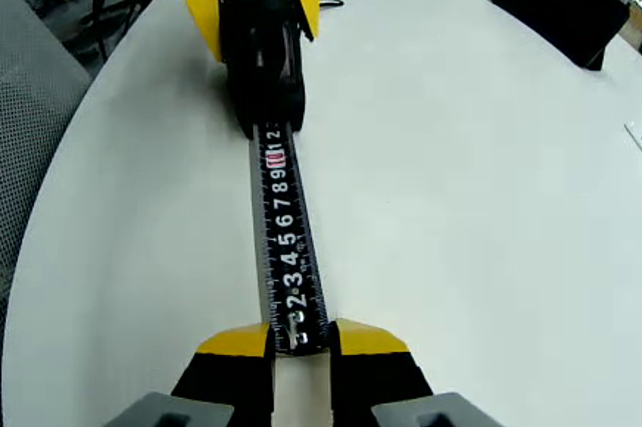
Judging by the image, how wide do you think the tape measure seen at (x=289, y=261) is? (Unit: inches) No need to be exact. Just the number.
1
